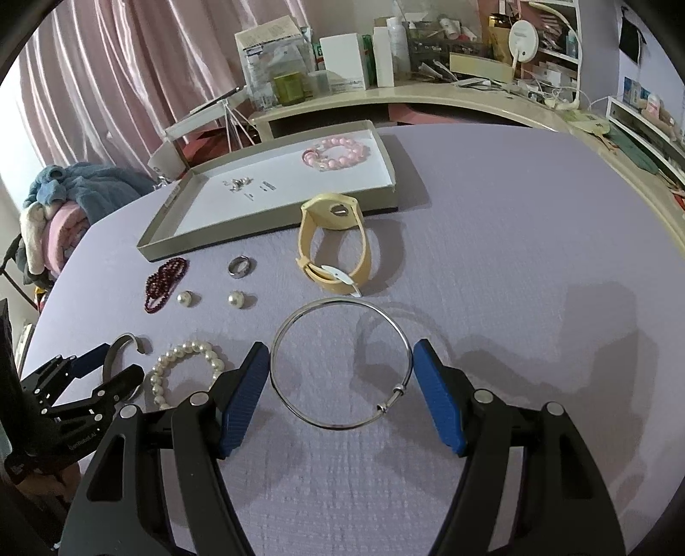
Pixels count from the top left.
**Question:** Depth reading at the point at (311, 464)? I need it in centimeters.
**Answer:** 11.6

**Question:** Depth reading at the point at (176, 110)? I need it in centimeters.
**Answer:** 74.4

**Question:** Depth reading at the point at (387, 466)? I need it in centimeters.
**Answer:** 10.9

